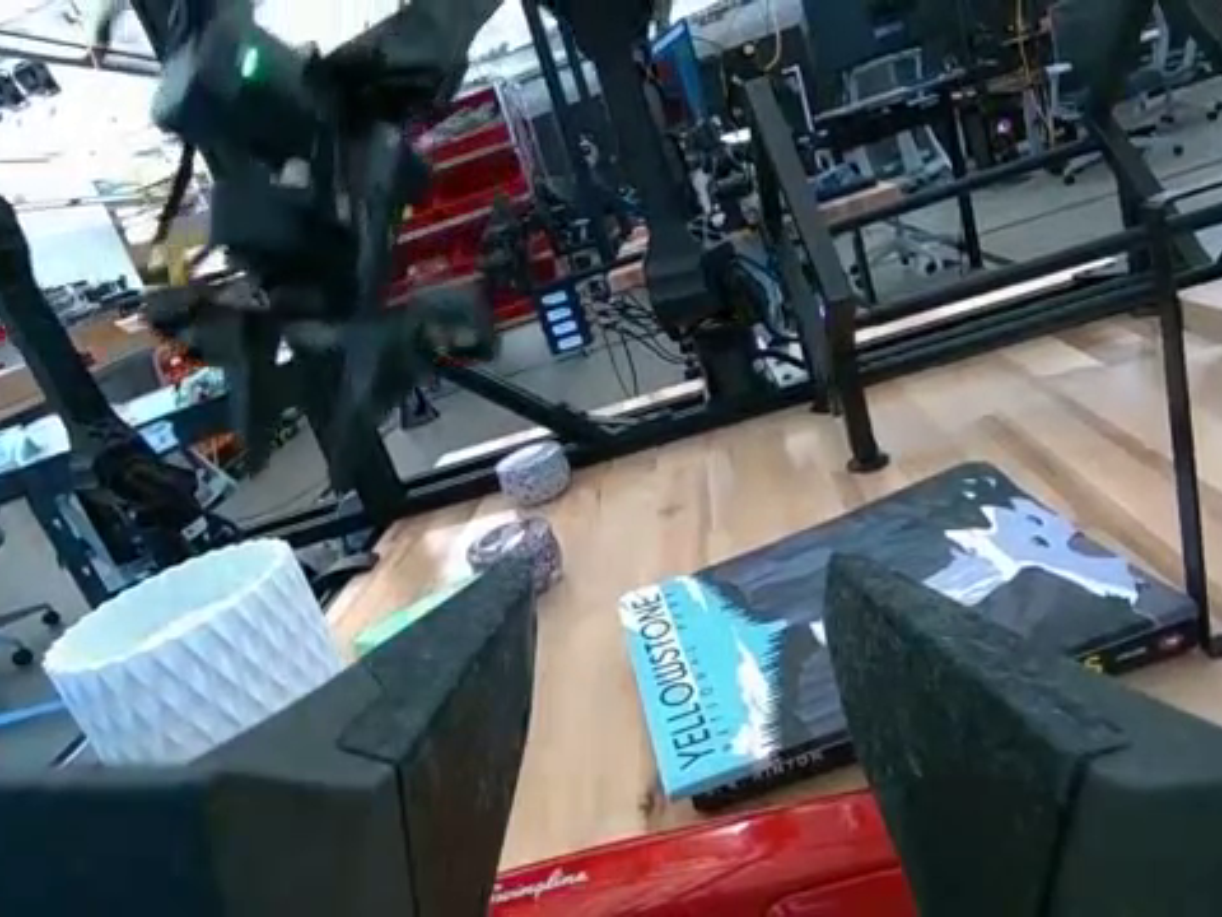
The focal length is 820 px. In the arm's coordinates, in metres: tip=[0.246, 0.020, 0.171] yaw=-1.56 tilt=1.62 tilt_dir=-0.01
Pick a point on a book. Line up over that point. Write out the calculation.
Book: at (726, 622)
Where the gripper would land: below the picture
Error right in the picture ≈ -0.006 m
Error up in the picture ≈ 0.262 m
Picture right, in the arm's axes = (cos(yaw), sin(yaw)) = (cos(-1.56), sin(-1.56)) = (0.011, -1.000)
Picture up, in the arm's axes = (-sin(yaw), cos(yaw)) = (1.000, 0.011)
Move = error right × picture right + error up × picture up = -0.006 × (0.011, -1.000) + 0.262 × (1.000, 0.011) = (0.262, 0.009) m
New position = tip + move = (0.246, 0.020) + (0.262, 0.009) = (0.508, 0.029) m
Distance to move = √(0.262² + 0.009²) = 0.262 m
Lined up to begin with (within 0.02 m)? 0.262 ≥ 0.02, so no
